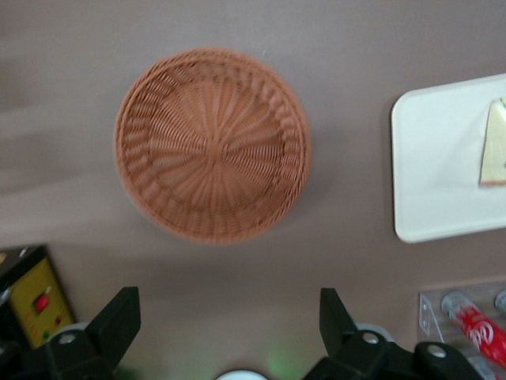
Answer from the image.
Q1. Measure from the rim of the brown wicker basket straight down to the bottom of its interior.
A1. about 4.6cm

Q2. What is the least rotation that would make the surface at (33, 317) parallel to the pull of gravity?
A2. about 1°

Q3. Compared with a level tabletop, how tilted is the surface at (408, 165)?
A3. about 0°

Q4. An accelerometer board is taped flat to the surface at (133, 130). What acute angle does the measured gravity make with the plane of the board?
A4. about 31°

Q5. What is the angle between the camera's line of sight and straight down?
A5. about 19°

